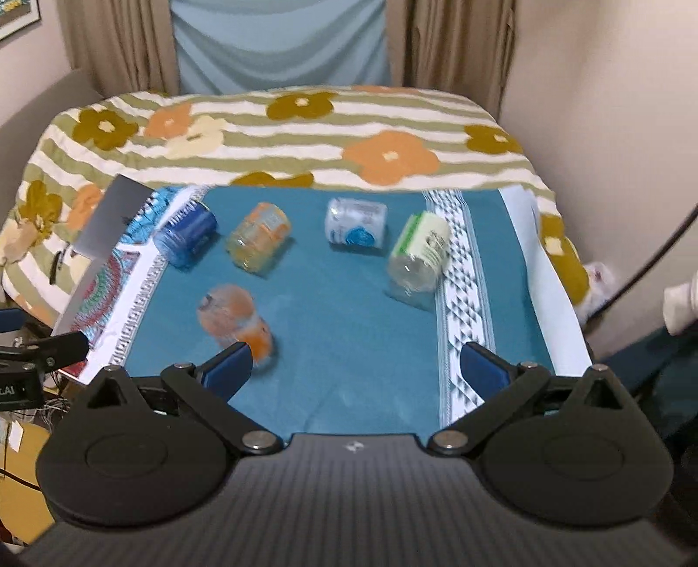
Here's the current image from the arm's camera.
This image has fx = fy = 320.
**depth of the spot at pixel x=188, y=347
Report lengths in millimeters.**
Somewhere near 352 mm.

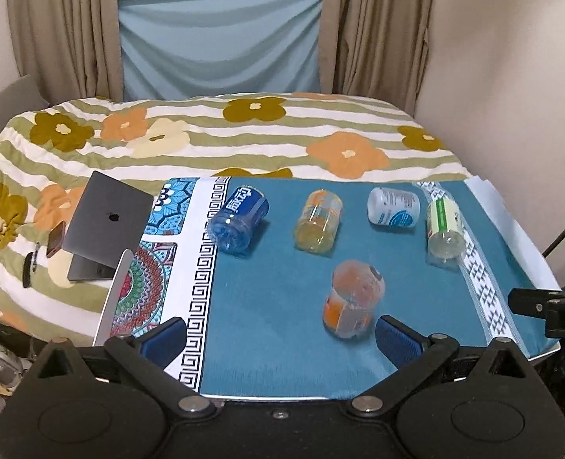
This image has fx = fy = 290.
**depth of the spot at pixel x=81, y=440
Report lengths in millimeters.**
Somewhere near 36 mm.

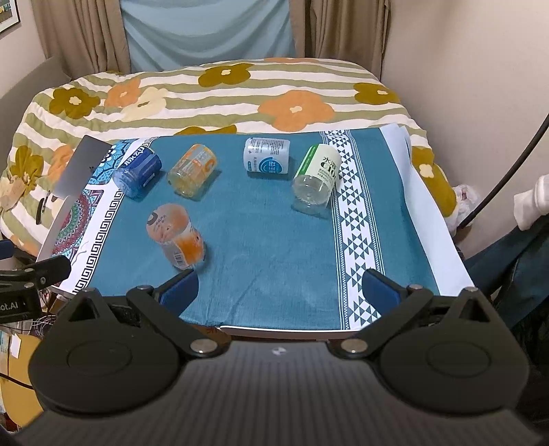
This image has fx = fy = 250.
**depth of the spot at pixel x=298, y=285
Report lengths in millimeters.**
Somewhere near 331 mm.

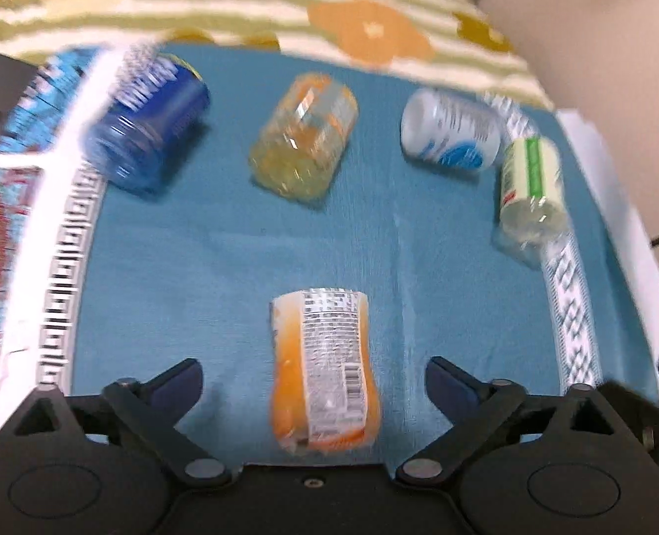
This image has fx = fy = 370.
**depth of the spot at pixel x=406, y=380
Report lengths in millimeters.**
Somewhere near 243 mm.

